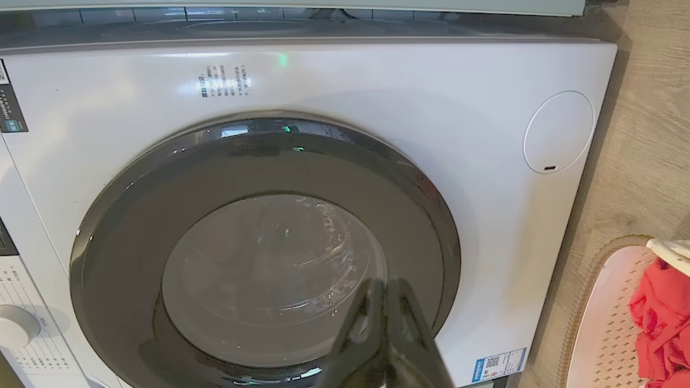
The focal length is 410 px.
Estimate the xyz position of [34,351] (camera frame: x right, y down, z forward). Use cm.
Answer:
(-39.8, 20.2, 53.5)

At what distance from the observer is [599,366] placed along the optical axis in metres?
0.46

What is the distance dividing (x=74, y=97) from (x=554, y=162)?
1.903ft

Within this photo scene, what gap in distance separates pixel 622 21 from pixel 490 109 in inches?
9.16

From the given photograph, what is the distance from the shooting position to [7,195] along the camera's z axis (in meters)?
0.45

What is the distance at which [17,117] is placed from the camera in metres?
0.43

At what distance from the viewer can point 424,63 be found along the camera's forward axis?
47.2 cm

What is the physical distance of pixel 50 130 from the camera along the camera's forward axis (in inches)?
17.20

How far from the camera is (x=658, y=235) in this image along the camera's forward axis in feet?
1.60

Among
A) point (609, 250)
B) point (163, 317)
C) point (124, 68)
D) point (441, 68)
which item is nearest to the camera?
point (609, 250)

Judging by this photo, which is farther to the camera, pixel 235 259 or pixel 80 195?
pixel 235 259

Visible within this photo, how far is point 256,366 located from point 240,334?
0.197 ft

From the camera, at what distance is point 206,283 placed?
22.00 inches

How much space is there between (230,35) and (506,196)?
403 millimetres

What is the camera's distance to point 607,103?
56.4 centimetres

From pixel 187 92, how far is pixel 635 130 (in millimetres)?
554

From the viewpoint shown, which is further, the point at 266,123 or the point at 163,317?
the point at 163,317

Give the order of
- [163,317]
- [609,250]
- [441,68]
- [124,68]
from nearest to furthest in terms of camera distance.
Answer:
[609,250] → [124,68] → [441,68] → [163,317]

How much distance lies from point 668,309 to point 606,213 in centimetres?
22.4

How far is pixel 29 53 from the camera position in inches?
16.18

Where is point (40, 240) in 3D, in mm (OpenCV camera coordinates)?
(-341, 52, 478)

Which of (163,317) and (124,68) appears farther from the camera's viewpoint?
(163,317)

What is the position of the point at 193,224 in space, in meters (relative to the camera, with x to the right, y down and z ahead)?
(-0.171, 0.035, 0.478)
